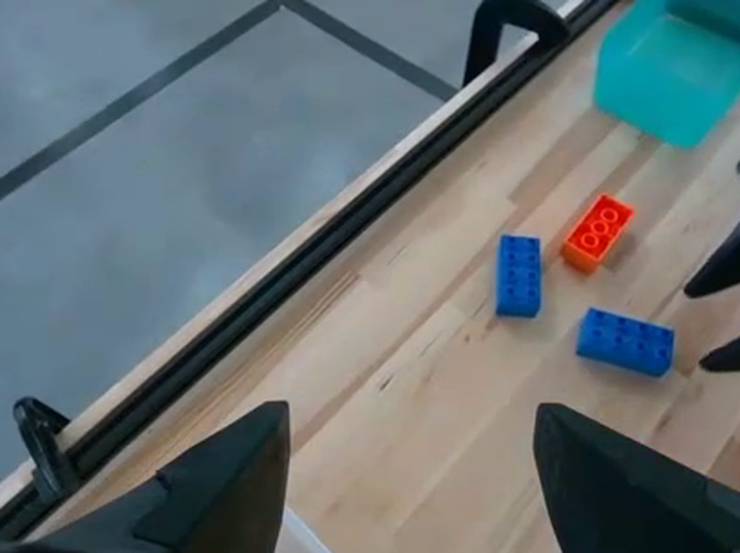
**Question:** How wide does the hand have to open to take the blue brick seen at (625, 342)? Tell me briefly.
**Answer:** 3.5cm or so.

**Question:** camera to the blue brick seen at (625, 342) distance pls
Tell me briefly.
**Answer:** It's roughly 42.4cm from the lens.

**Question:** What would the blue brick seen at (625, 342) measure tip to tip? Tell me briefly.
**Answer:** Roughly 6.5cm.

